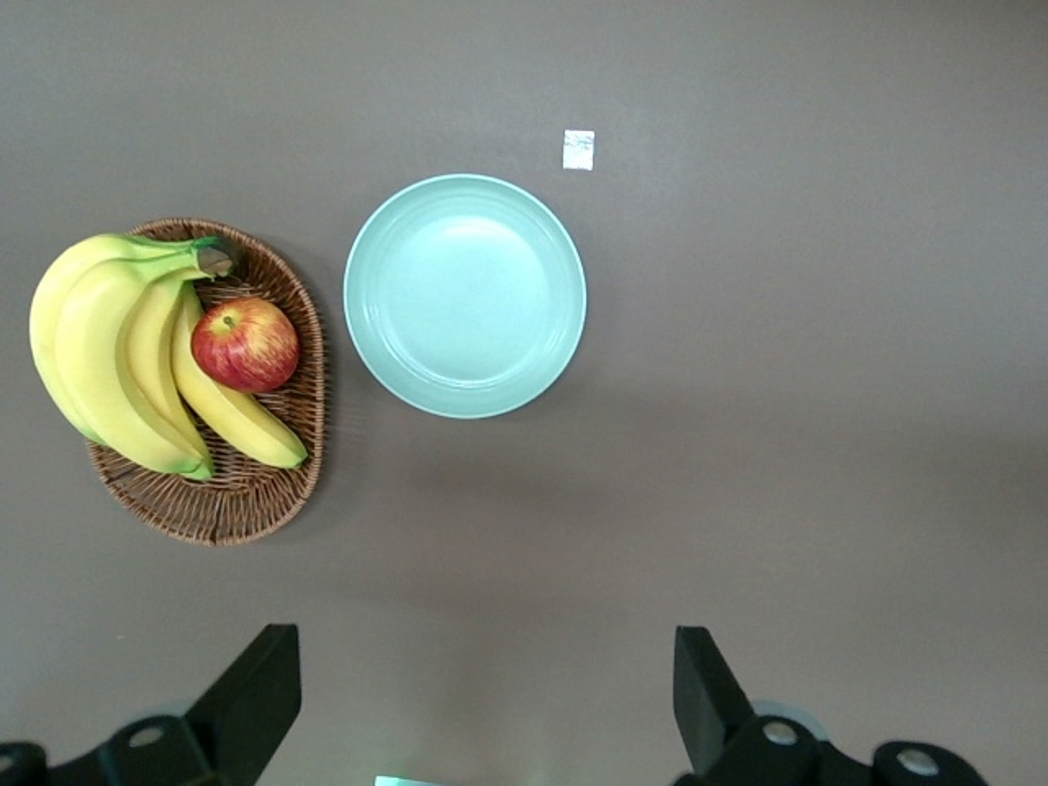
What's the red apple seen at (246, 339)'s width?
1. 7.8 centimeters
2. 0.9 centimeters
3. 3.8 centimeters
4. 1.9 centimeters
1
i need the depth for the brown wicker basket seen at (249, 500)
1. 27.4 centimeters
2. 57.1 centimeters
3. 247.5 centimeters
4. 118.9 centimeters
2
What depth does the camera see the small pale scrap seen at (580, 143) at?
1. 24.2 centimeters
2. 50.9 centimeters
2
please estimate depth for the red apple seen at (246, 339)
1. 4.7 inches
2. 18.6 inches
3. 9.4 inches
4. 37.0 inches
2
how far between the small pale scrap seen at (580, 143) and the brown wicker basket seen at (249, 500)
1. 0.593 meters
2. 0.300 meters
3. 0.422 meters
3
